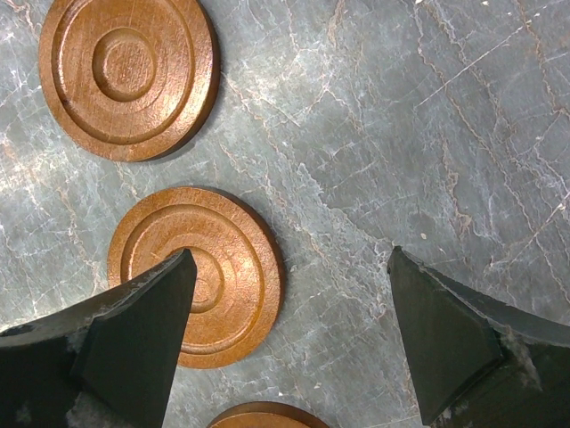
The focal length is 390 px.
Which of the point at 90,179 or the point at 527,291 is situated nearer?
the point at 527,291

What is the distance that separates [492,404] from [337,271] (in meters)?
0.147

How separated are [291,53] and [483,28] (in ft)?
0.317

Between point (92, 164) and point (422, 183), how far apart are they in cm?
19.8

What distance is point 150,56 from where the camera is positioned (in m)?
0.218

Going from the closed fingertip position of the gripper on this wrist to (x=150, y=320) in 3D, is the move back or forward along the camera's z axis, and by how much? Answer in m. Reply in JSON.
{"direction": "back", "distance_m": 0.046}

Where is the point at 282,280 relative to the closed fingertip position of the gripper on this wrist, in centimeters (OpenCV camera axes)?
(-0.4, 2.0, 6.9)

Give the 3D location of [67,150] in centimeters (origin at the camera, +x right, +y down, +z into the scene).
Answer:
(-13.7, -4.0, 24.5)

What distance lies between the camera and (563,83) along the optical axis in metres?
0.181

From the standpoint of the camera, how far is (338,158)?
210 mm

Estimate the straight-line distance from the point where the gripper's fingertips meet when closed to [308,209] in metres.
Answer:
0.071

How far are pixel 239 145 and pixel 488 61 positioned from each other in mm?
137

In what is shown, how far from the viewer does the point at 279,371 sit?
9.21 inches

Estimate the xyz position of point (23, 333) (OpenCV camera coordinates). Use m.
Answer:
(-0.049, 0.022, 0.073)

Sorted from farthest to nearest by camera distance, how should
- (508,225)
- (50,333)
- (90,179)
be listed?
(90,179) > (508,225) > (50,333)

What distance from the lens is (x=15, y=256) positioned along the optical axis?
26.4cm

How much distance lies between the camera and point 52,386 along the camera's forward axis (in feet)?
0.208

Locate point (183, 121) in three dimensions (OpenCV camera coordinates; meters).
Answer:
(-0.056, -0.051, 0.215)

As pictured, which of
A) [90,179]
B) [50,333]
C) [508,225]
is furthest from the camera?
[90,179]

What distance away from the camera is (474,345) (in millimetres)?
78

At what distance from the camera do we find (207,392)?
246 mm

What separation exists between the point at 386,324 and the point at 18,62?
0.276 m

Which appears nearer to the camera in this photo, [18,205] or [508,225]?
[508,225]

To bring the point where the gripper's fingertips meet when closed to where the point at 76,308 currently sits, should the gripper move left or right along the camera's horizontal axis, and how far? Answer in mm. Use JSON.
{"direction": "left", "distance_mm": 52}

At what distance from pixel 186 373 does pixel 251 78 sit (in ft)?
0.610

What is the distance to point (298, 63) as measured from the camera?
0.682 feet

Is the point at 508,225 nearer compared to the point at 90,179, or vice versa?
the point at 508,225
